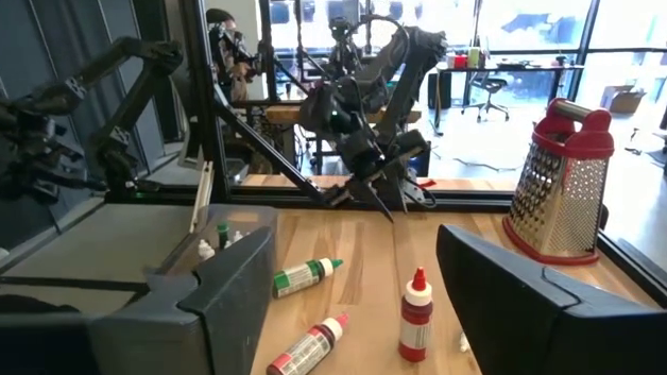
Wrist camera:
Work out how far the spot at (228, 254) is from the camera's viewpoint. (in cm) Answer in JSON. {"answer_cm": 8.3}
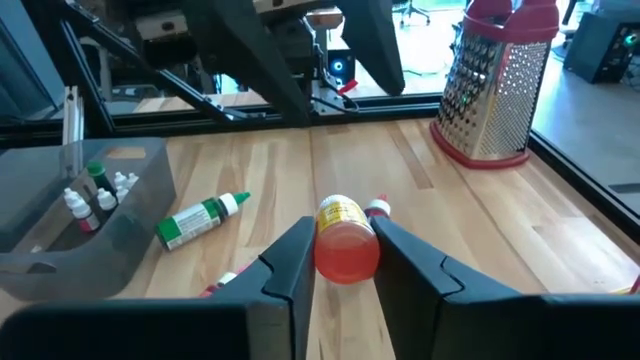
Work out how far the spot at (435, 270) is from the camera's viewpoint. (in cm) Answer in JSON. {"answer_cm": 6.8}
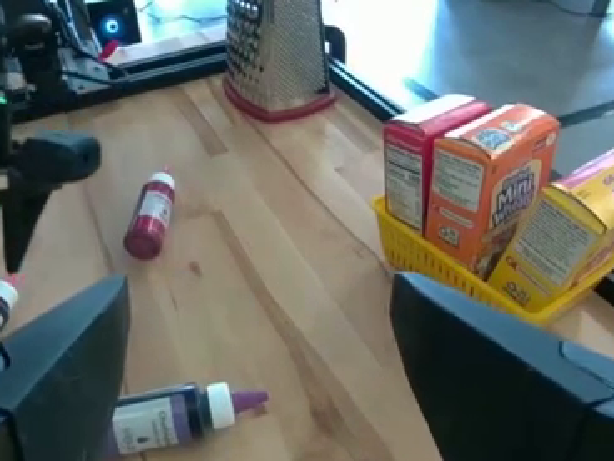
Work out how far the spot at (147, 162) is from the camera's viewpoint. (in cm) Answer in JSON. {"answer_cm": 60.1}
